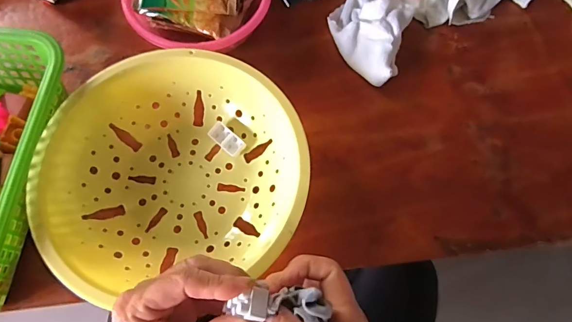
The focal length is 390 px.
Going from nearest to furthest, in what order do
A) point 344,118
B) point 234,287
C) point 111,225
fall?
point 234,287, point 111,225, point 344,118

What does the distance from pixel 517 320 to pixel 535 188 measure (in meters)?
0.54

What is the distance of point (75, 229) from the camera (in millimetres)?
377

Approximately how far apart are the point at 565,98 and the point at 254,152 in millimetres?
375

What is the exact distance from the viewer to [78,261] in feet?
1.16

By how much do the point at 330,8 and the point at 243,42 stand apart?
12.2 centimetres

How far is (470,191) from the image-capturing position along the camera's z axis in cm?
42.3

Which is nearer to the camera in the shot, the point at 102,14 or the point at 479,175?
the point at 479,175

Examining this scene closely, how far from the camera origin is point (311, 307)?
0.25 m

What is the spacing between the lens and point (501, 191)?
1.387 ft

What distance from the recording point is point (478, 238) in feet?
1.33

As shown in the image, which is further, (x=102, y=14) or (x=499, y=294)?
(x=499, y=294)

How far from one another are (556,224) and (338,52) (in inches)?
12.10

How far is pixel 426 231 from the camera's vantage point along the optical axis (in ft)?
1.34

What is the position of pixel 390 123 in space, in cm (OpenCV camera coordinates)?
(11.9, -4.3, 44.6)

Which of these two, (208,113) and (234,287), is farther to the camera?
(208,113)

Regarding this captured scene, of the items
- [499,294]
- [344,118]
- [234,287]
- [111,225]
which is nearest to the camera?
[234,287]

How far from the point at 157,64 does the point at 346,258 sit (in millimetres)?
288

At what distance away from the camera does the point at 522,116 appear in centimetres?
45.2

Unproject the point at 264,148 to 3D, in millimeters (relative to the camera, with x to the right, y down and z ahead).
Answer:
(-23, -14, 424)

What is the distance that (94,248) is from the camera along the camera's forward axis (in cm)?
37.6

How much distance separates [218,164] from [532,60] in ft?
1.32

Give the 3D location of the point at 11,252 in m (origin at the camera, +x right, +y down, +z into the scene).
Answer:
(-0.259, 0.085, 0.376)
